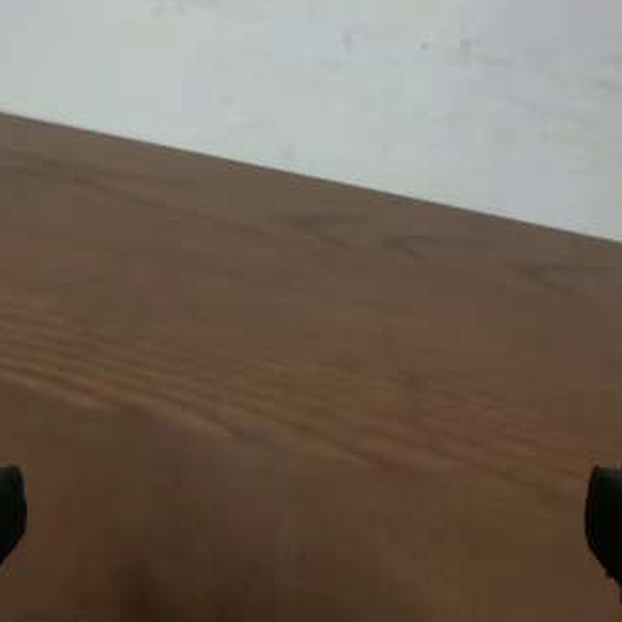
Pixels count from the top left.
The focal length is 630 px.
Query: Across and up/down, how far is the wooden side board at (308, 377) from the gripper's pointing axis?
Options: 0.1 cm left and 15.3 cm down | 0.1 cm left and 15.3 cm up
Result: 0.1 cm left and 15.3 cm down
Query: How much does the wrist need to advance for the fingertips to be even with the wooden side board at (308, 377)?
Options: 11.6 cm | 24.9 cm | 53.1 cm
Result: 24.9 cm
